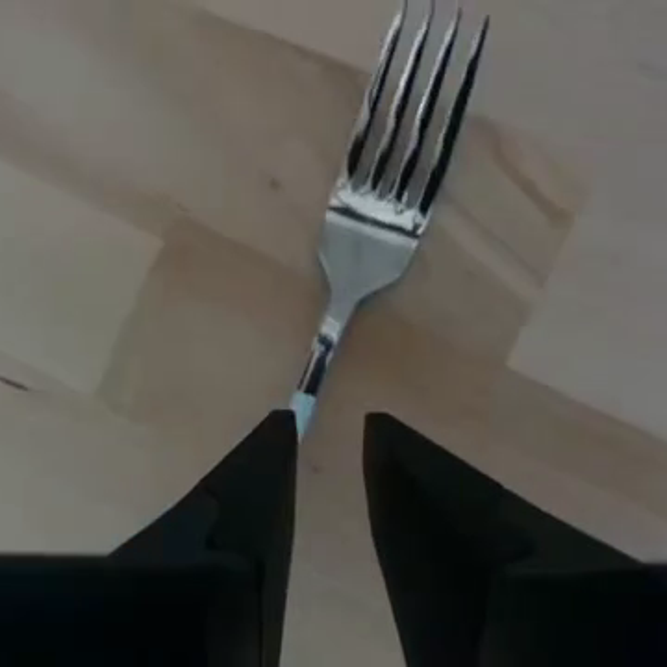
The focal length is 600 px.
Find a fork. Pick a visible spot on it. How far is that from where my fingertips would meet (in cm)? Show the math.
Where the fingertips would meet: at (341, 444), depth ≈ 11.0 cm
Fork: at (375, 223), depth ≈ 12.5 cm
Forward = object depth - fingertip depth = 12.5 - 11.0 = 1.5 cm
Right of the fingertips ≈ 0.9 cm
Down from the fingertips ≈ -4.3 cm
Total distance = √(forward² + right² + down²) = √(1.5² + 0.9² + (-4.3)²) = 4.6 cm
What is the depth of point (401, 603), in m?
0.086
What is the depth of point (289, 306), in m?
0.129
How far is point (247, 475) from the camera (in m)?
0.077
